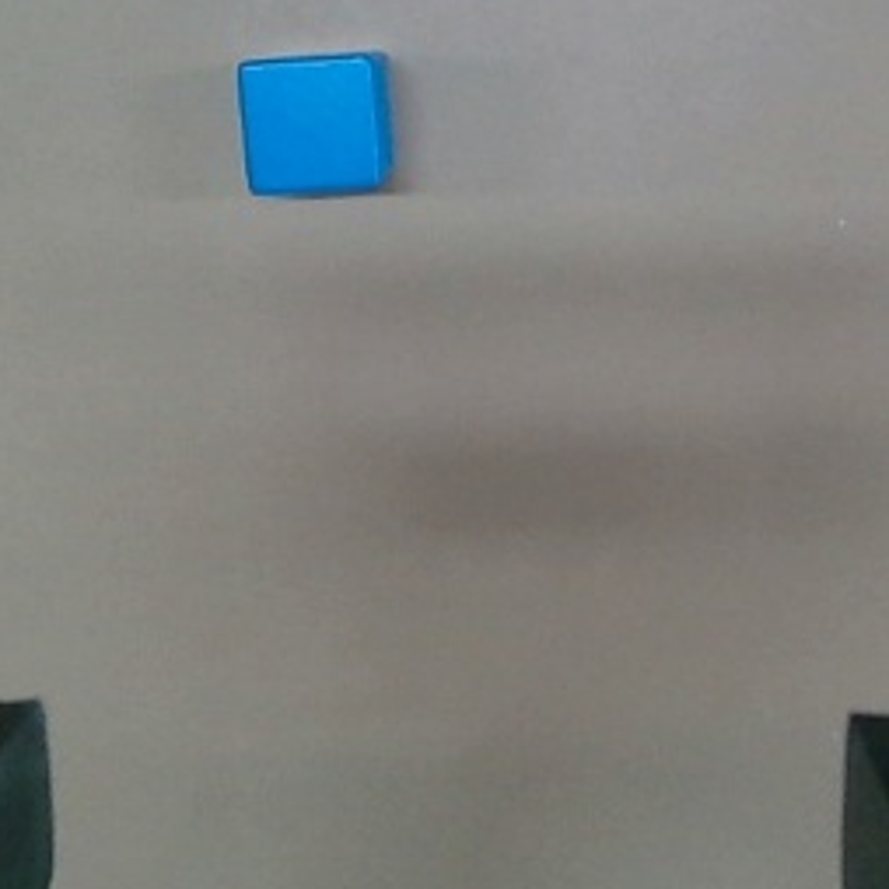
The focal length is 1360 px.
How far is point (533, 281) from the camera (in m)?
0.558
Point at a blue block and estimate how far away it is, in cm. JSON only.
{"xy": [316, 110], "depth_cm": 49.8}
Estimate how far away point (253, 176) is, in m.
0.504
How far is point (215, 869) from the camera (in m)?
0.606
